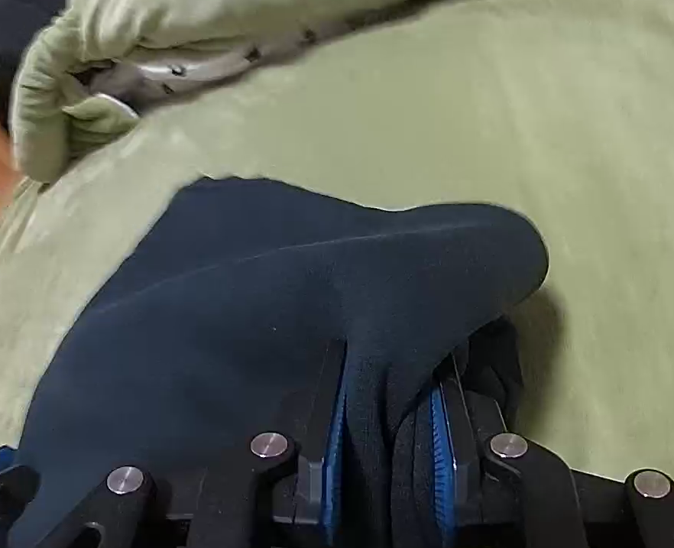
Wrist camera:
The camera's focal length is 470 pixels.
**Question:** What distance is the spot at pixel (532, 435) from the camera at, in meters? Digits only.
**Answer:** 0.160

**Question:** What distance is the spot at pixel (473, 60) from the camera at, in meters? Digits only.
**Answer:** 0.333

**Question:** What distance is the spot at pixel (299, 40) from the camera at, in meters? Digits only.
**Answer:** 0.504

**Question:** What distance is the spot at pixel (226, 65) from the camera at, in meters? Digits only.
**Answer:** 0.538

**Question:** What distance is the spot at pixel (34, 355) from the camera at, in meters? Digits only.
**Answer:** 0.382

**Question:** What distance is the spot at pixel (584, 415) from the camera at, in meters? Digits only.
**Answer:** 0.154

